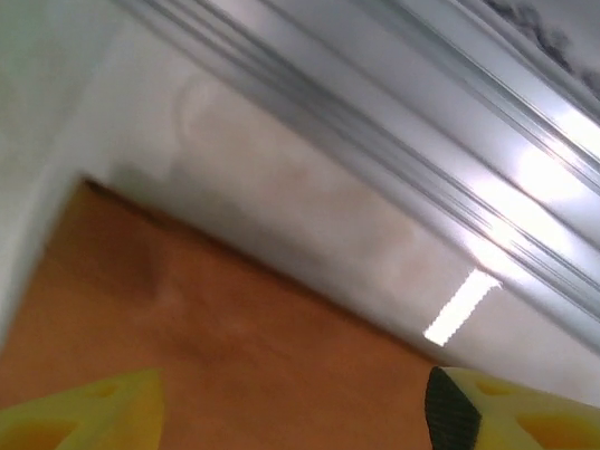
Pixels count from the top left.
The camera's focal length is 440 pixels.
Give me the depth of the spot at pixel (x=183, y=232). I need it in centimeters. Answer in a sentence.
The spot at pixel (x=183, y=232) lies at roughly 11.9 cm from the camera.
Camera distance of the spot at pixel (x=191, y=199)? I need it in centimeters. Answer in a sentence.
In this image, the depth of the spot at pixel (x=191, y=199) is roughly 11.9 cm.
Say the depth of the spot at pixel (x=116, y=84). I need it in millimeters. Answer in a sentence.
The estimated depth of the spot at pixel (x=116, y=84) from the camera is 110 mm.
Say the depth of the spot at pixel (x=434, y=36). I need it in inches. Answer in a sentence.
The distance between the lens and the spot at pixel (x=434, y=36) is 4.5 in.
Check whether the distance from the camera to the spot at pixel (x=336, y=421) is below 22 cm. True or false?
True
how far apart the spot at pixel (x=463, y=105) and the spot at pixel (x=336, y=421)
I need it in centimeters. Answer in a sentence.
In the real scene, the spot at pixel (x=463, y=105) and the spot at pixel (x=336, y=421) are separated by 10.1 cm, point to point.
